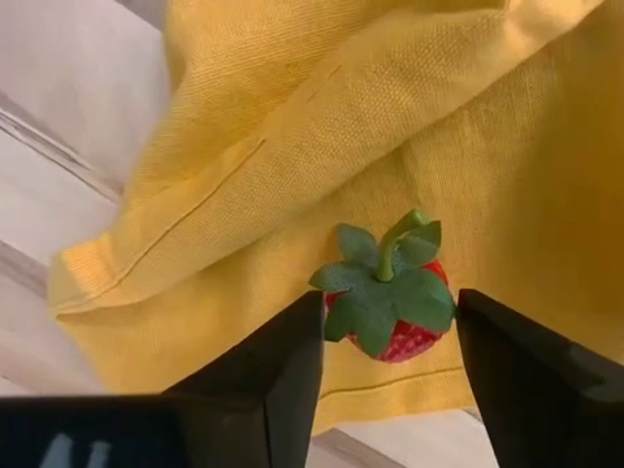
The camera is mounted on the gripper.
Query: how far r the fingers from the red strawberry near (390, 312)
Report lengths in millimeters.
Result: Approx. 2 mm
